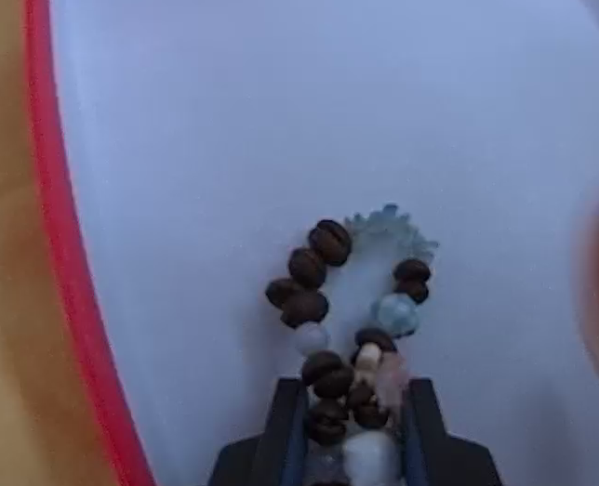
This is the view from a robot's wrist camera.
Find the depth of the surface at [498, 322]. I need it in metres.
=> 0.136 metres.
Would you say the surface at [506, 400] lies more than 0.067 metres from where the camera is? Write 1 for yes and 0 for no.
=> 1
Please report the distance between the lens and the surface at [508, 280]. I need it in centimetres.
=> 14.0 centimetres.
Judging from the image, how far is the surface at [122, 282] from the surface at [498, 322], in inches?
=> 3.6 inches.
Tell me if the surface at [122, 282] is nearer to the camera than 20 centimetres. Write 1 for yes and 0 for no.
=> 1
